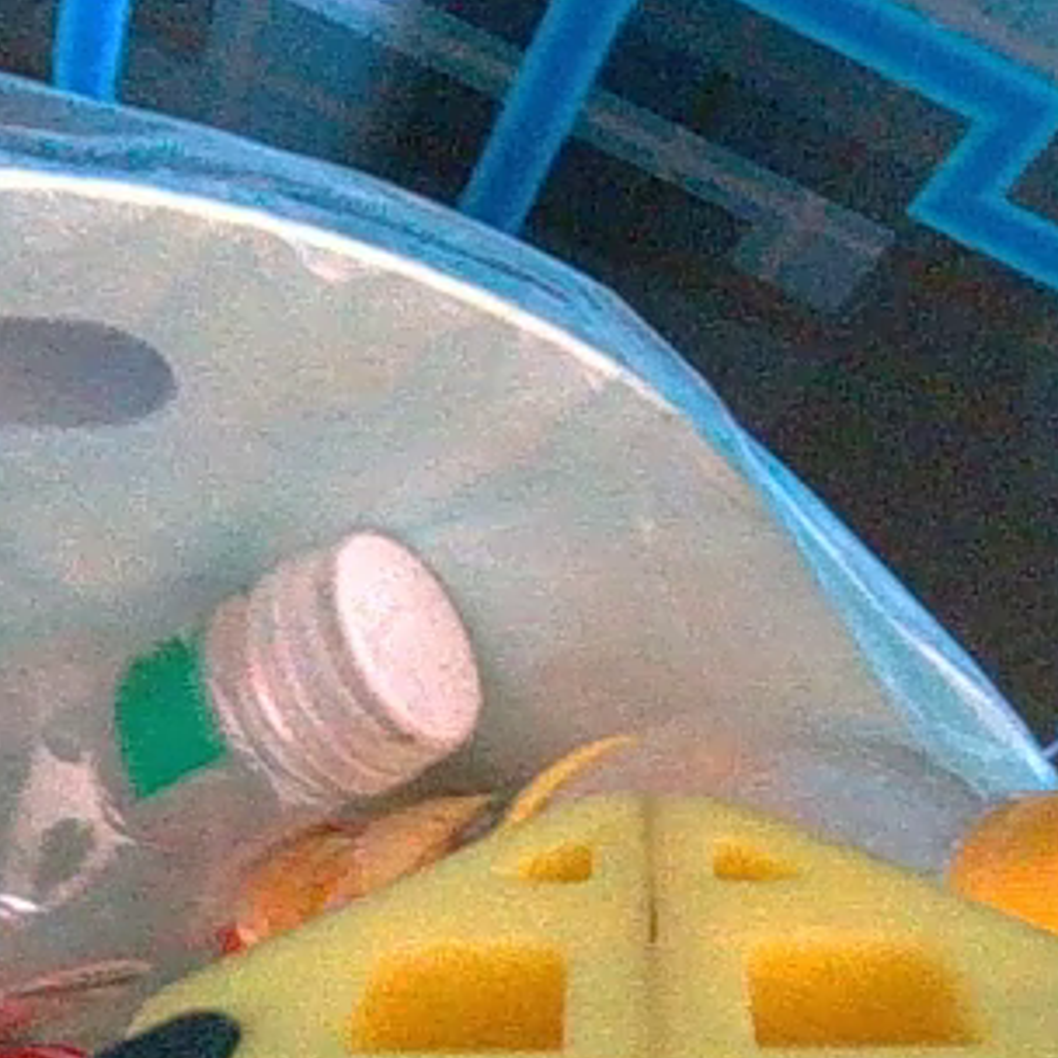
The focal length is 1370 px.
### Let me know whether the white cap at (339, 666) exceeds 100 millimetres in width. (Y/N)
N

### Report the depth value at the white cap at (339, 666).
213 millimetres

